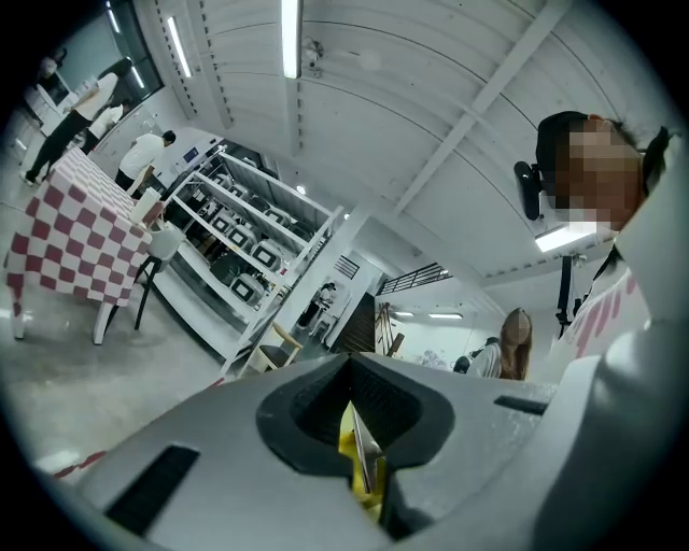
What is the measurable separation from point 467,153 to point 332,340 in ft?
14.757

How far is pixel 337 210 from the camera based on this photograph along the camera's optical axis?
175.1 centimetres

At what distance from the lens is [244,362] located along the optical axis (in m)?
1.687

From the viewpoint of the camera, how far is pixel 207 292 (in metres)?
1.949

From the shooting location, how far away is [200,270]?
4.530ft

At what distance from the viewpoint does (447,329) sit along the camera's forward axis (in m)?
4.471

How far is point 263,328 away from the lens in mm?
1880

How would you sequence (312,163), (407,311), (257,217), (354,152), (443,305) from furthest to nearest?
1. (407,311)
2. (443,305)
3. (312,163)
4. (354,152)
5. (257,217)

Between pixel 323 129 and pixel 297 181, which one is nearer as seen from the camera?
pixel 323 129

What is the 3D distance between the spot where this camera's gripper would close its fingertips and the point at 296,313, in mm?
2027

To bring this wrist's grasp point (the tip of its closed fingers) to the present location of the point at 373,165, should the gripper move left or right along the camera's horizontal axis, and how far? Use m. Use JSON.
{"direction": "right", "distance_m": 0.372}

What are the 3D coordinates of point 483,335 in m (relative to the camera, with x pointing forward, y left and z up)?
(3.219, -3.400, -1.489)

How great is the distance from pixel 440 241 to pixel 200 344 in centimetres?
370.8

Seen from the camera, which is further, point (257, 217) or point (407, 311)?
point (407, 311)

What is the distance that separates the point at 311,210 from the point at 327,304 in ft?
10.491

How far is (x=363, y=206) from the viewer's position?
245.9cm

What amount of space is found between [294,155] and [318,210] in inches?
64.93

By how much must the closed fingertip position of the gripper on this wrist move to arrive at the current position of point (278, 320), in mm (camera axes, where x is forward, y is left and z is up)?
(1742, 839, -489)

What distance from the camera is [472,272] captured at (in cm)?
261.5

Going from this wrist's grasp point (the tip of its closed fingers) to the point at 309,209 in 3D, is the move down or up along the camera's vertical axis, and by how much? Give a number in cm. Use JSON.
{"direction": "up", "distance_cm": 85.6}

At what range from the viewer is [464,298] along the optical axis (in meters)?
3.568

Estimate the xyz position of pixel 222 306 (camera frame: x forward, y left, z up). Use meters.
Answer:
(1.965, 1.766, -0.436)

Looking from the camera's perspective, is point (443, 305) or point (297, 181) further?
point (297, 181)

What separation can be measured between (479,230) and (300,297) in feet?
8.730

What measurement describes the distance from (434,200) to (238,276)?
2.707 metres

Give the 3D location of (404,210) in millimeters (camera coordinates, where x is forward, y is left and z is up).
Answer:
(2543, -958, 1093)

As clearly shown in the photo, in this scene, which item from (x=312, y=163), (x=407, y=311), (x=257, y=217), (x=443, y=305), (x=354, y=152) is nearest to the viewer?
(x=257, y=217)
